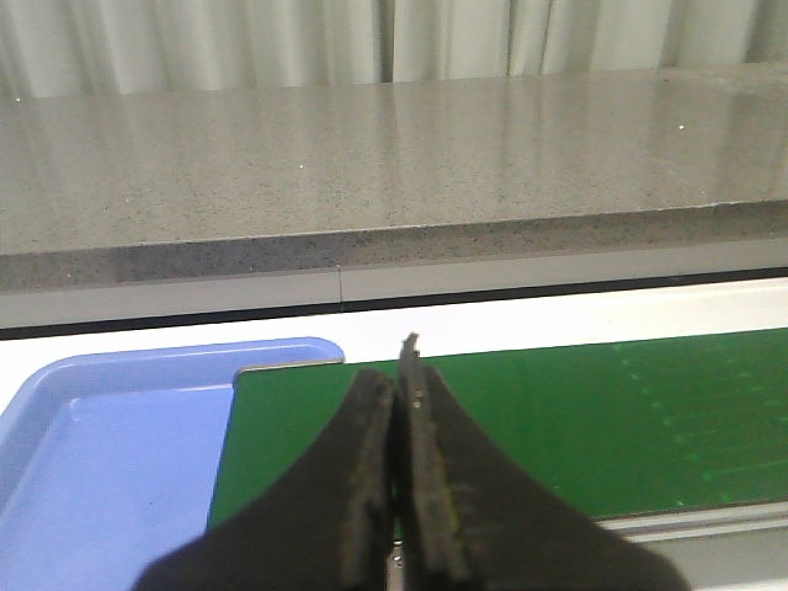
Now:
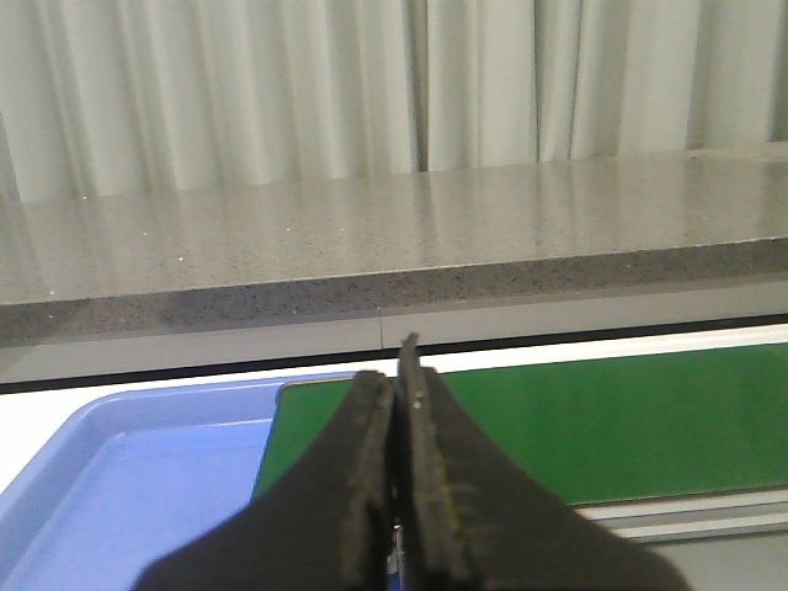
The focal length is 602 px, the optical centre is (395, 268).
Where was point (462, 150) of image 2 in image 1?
[429, 60]
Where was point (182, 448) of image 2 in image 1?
[140, 418]
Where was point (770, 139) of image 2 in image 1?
[742, 59]
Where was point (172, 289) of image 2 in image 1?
[120, 245]
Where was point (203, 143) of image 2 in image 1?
[146, 43]
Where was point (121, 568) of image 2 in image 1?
[84, 556]
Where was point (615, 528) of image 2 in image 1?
hidden
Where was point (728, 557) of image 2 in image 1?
hidden
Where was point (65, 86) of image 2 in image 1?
out of view
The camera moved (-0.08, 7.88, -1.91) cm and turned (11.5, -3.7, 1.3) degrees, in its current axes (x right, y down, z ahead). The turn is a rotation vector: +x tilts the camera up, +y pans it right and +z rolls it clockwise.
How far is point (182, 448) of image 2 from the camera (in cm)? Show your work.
In image 1: (140, 418)
Lens distortion: small
Without the rotation = (140, 418) rotated by (-11.5, 3.7, -1.3) degrees = (173, 555)
Disparity in y = 555 - 448 = 107 px
Pixels from centre = 555 - 268 = 287 px
Depth = (focal length · move down - pixels from centre · move ahead) / disparity = (602 · 7.88 - 287 · (-1.91)) / 107 = (4743.76 - (-548.17)) / 107 = 5291.93 / 107 = 49.5 cm
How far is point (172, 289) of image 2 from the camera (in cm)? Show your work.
In image 1: (120, 245)
Lens distortion: small
Without the rotation = (120, 245) rotated by (-11.5, 3.7, -1.3) degrees = (163, 372)
Disparity in y = 372 - 289 = 83 px
Pixels from centre = 372 - 268 = 104 px
Depth = (focal length · move down - pixels from centre · move ahead) / disparity = (602 · 7.88 - 104 · (-1.91)) / 83 = (4743.76 - (-198.64)) / 83 = 4942.4 / 83 = 59.5 cm
